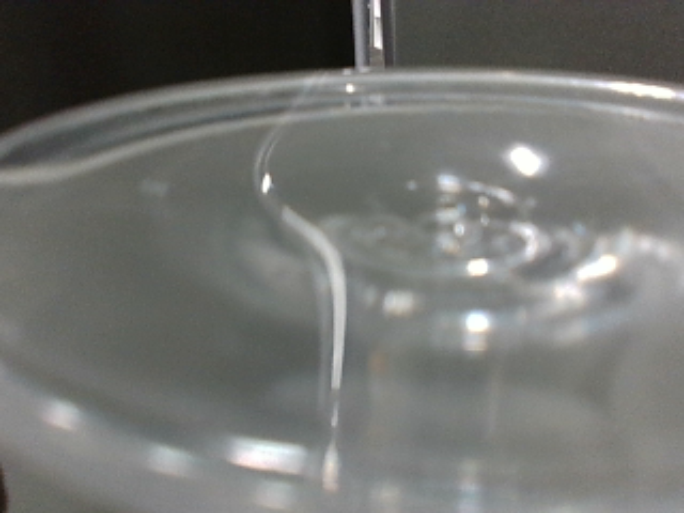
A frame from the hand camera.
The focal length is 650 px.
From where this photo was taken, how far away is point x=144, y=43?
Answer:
62.2 cm
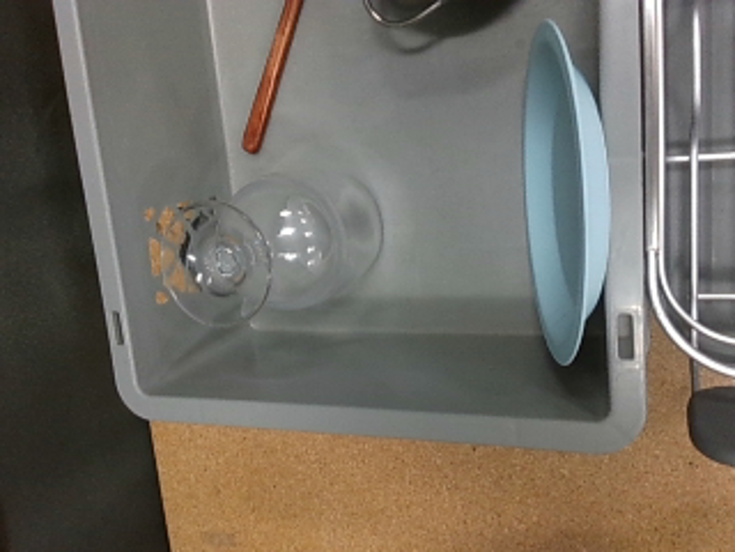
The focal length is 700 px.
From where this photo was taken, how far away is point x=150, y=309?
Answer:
43.0 cm
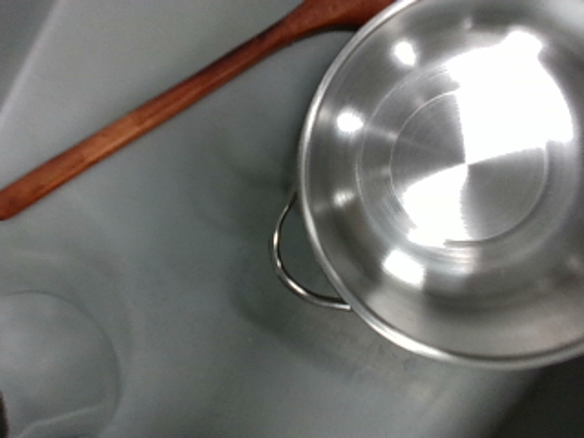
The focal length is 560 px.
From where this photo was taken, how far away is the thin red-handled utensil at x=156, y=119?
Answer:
23.1 cm
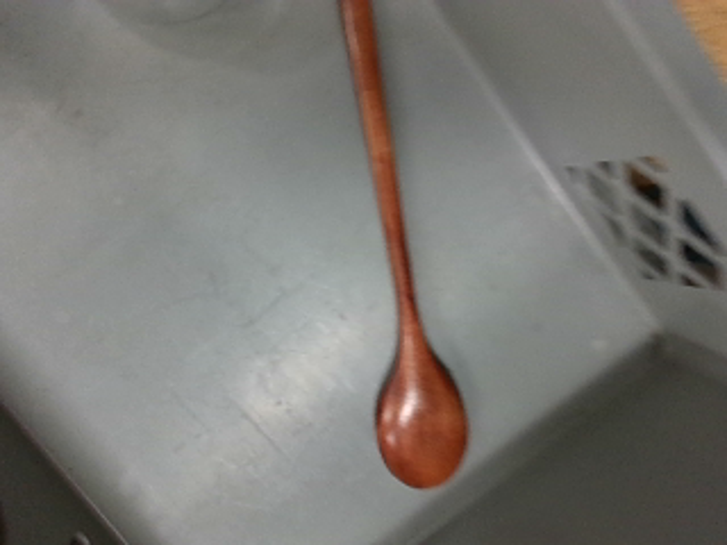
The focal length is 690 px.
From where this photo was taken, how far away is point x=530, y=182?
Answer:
31.2 cm
